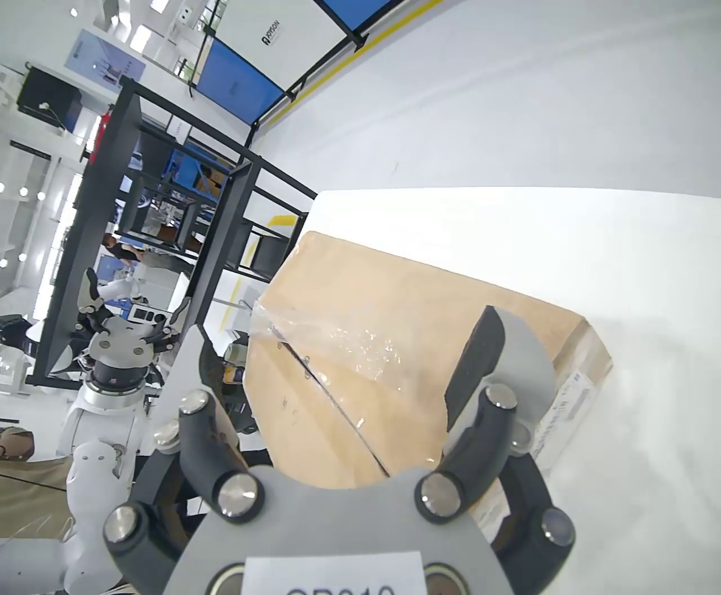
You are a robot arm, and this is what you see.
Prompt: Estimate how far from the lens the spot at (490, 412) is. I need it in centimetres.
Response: around 6.7 cm

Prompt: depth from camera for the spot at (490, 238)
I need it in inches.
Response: around 13.0 in

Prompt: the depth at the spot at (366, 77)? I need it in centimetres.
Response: around 179.4 cm

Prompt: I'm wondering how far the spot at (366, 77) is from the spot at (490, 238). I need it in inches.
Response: around 81.1 in

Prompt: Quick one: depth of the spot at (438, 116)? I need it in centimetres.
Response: around 118.7 cm

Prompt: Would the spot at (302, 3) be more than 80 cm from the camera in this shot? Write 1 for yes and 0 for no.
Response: 1

